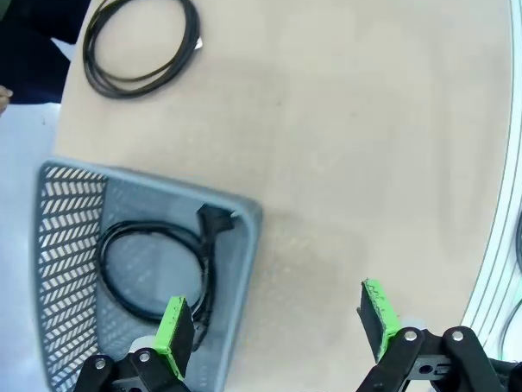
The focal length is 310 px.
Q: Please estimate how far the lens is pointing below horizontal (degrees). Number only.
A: 81
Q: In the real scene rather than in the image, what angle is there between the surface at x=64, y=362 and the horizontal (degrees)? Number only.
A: 89
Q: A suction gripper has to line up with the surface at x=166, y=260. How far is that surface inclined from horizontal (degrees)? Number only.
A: 0
